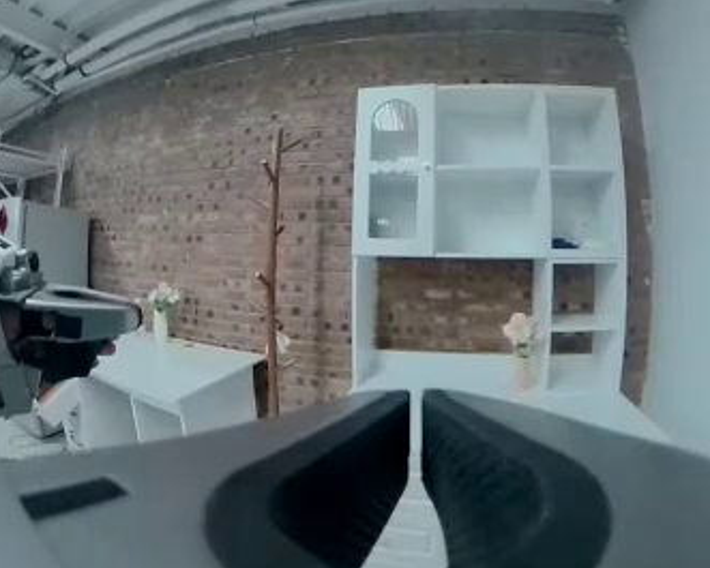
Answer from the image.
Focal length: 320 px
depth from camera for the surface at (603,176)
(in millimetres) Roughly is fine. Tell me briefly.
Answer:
I'd estimate 945 mm.
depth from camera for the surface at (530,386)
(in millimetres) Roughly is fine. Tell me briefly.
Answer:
I'd estimate 1091 mm.
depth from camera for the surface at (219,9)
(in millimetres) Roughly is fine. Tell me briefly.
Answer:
I'd estimate 1356 mm.
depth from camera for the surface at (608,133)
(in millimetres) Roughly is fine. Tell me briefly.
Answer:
I'd estimate 891 mm.
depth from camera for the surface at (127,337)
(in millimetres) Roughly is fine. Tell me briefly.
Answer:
I'd estimate 1777 mm.
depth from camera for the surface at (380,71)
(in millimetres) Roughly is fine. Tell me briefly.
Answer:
I'd estimate 1393 mm.
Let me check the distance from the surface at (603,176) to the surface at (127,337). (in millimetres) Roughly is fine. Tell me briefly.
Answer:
It comes to 2519 mm.
